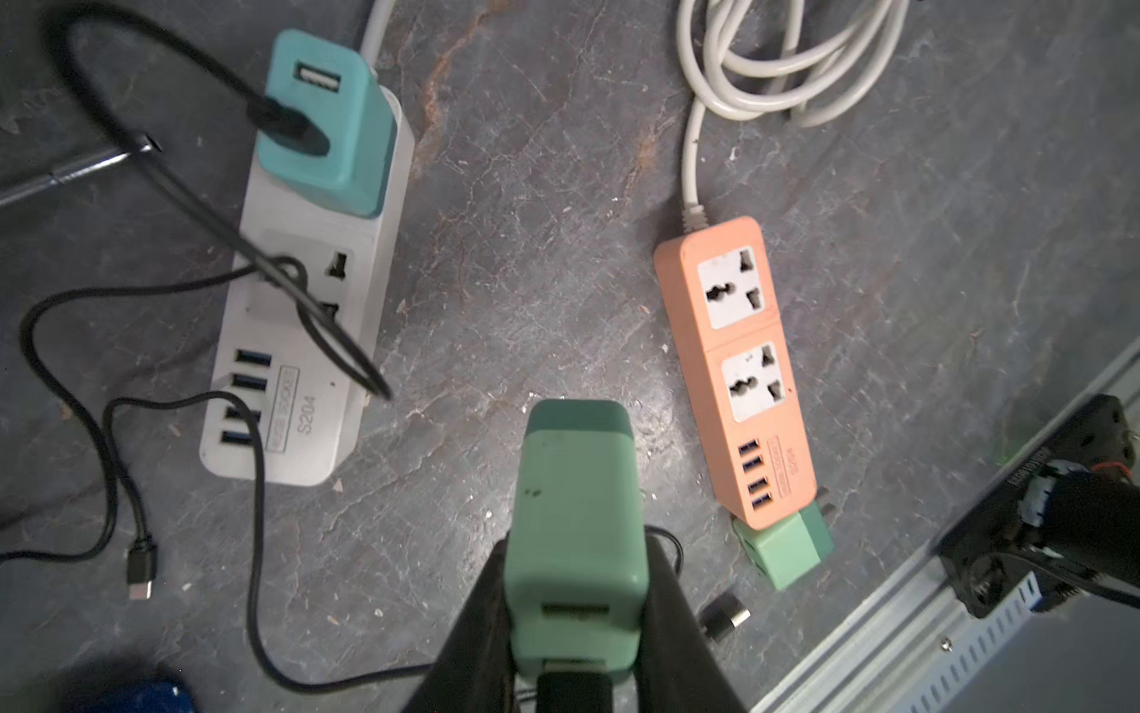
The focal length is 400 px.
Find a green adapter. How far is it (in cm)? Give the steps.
Position in the image: (576, 570)
Endpoints: (508, 541), (645, 537)
Size in the image = sqrt((645 - 508)**2 + (541 - 537)**2) = 137 px
Actual size ~ 2.9 cm
Depth = focal length * actual size / size in the image = 400 * 2.9 / 137 = 8.5 cm
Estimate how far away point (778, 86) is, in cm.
22.1
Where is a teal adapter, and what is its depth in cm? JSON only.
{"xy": [322, 82], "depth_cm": 11.8}
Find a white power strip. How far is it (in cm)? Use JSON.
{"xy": [271, 365], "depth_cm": 15.8}
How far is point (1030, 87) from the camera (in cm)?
28.6
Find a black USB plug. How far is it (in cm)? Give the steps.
Position in the image: (144, 553)
Endpoints: (141, 540), (141, 599)
Size in the image = 599 - 540 = 59 px
Actual size ~ 2.5 cm
Depth = focal length * actual size / size in the image = 400 * 2.5 / 59 = 16.9 cm
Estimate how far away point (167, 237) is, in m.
0.17
